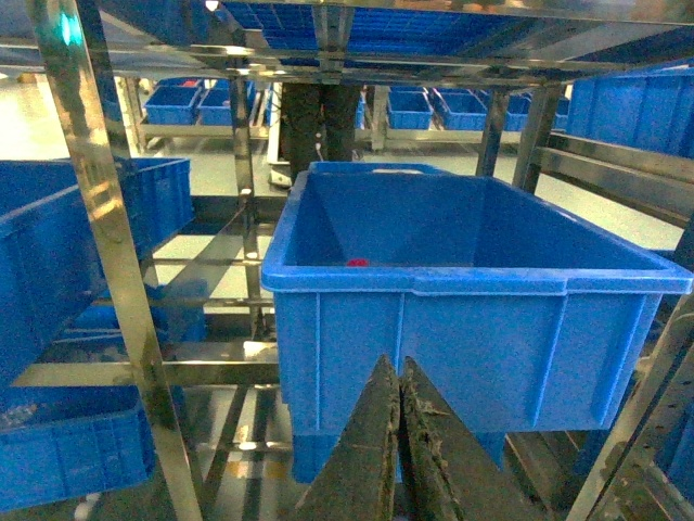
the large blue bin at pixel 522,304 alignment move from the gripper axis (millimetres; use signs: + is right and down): 123, 127
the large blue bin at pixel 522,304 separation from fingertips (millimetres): 275
